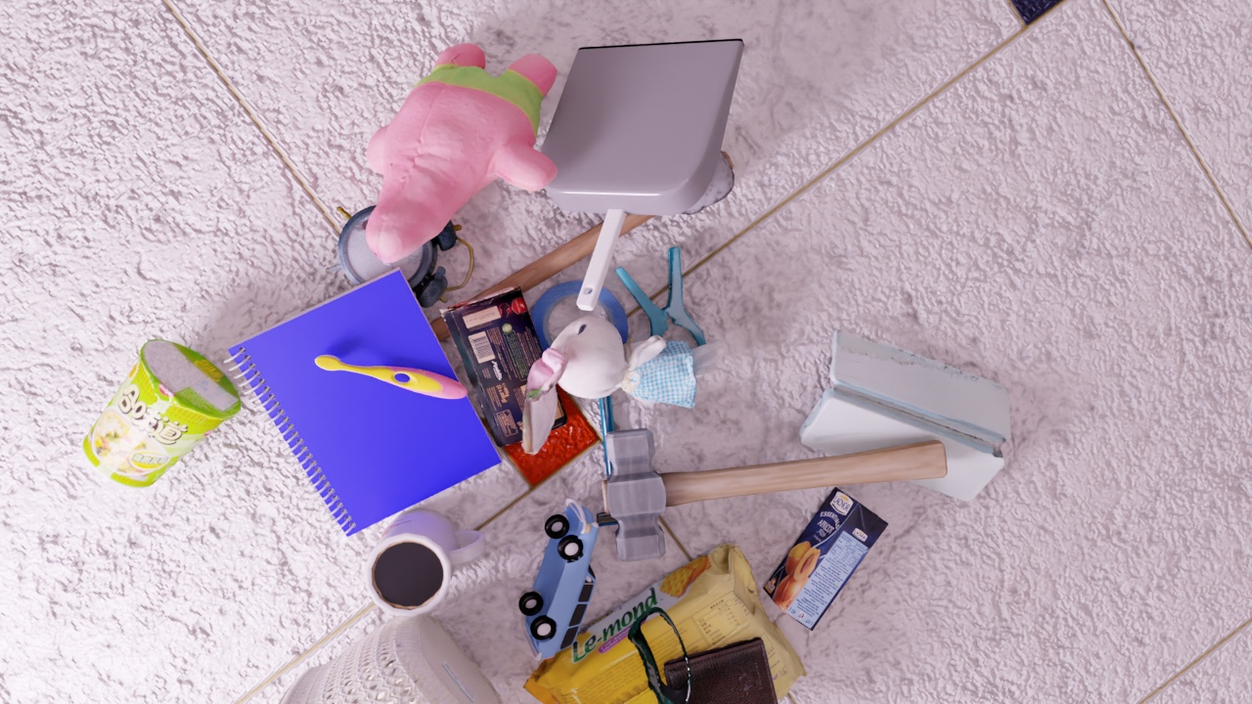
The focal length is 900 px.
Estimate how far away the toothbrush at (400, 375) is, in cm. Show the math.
Opposite edges: (318, 356), (467, 393)
Real span across the line of sight ≈ 13.7 cm
Apparent span = sqrt((467 - 318)^2 + (393 - 356)^2) = 154 px
Distance from the camera = focal length * real span / apparent span = 900 * 13.7 / 154 = 80.1 cm
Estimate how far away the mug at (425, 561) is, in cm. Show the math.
Opposite edges: (451, 521), (378, 604)
Real span across the line of sight ≈ 10.2 cm
Apparent span = sqrt((451 - 378)^2 + (604 - 521)^2) = 111 px
Distance from the camera = focal length * real span / apparent span = 900 * 10.2 / 111 = 82.7 cm
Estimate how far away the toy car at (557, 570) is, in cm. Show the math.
Opposite edges: (588, 509), (538, 659)
Real span across the line of sight ≈ 15.1 cm
Apparent span = sqrt((588 - 538)^2 + (659 - 509)^2) = 158 px
Distance from the camera = focal length * real span / apparent span = 900 * 15.1 / 158 = 86.0 cm
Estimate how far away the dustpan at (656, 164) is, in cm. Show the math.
Opposite edges: (591, 48), (591, 311)
Real span across the line of sight ≈ 22.8 cm
Apparent span = 311 - 48 = 263 px
Distance from the camera = focal length * real span / apparent span = 900 * 22.8 / 263 = 78.0 cm
